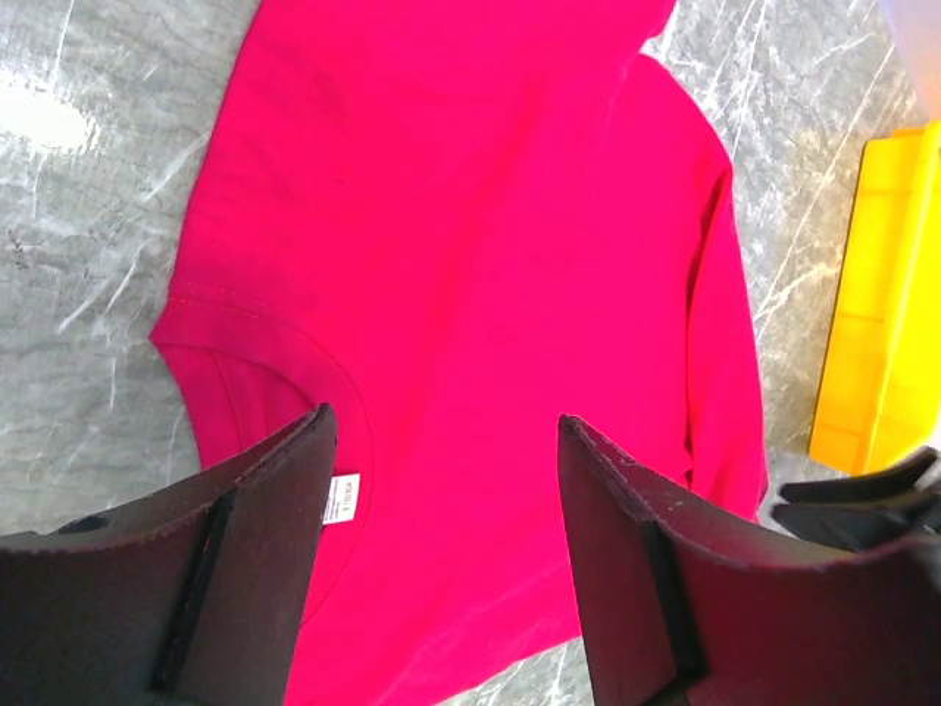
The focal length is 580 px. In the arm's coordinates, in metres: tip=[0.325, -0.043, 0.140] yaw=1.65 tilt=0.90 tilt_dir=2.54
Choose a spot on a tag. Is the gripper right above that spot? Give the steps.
Tag: at (344, 486)
Spot straight below the gripper: (275, 345)
Gap right in the picture: about 0.029 m
Gap up in the picture: about -0.073 m
Picture right, in the arm's axes = (cos(yaw), sin(yaw)) = (cos(1.65), sin(1.65)) = (-0.079, 0.997)
Picture up, in the arm's axes = (-sin(yaw), cos(yaw)) = (-0.997, -0.079)
Move = gap right * picture right + gap up * picture up = 0.029 * (-0.079, 0.997) + (-0.073) * (-0.997, -0.079) = (0.070, 0.035) m
Target = tip + move = (0.325, -0.043) + (0.070, 0.035) = (0.395, -0.008) m
Distance to move = sqrt(0.070^2 + 0.035^2) = 0.078 m
Lined up (within 0.02 m)? 0.078 >= 0.02, so no
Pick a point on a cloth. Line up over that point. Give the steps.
Cloth: at (459, 228)
Spot straight below the gripper: (275, 345)
Gap right in the picture: about 0.092 m
Gap up in the picture: about 0.049 m
Picture right, in the arm's axes = (cos(yaw), sin(yaw)) = (cos(1.65), sin(1.65)) = (-0.079, 0.997)
Picture up, in the arm's axes = (-sin(yaw), cos(yaw)) = (-0.997, -0.079)
Move = gap right * picture right + gap up * picture up = 0.092 * (-0.079, 0.997) + 0.049 * (-0.997, -0.079) = (-0.056, 0.088) m
Target = tip + move = (0.325, -0.043) + (-0.056, 0.088) = (0.269, 0.045) m
Distance to move = sqrt((-0.056)^2 + 0.088^2) = 0.104 m
Lined up to begin with (within 0.02 m)? 0.104 >= 0.02, so no
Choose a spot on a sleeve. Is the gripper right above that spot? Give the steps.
Sleeve: at (724, 381)
Spot straight below the gripper: (275, 345)
Gap right in the picture: about 0.355 m
Gap up in the picture: about -0.070 m
Picture right, in the arm's axes = (cos(yaw), sin(yaw)) = (cos(1.65), sin(1.65)) = (-0.079, 0.997)
Picture up, in the arm's axes = (-sin(yaw), cos(yaw)) = (-0.997, -0.079)
Move = gap right * picture right + gap up * picture up = 0.355 * (-0.079, 0.997) + (-0.070) * (-0.997, -0.079) = (0.042, 0.359) m
Target = tip + move = (0.325, -0.043) + (0.042, 0.359) = (0.367, 0.316) m
Distance to move = sqrt(0.042^2 + 0.359^2) = 0.361 m
Lined up (within 0.02 m)? 0.361 >= 0.02, so no
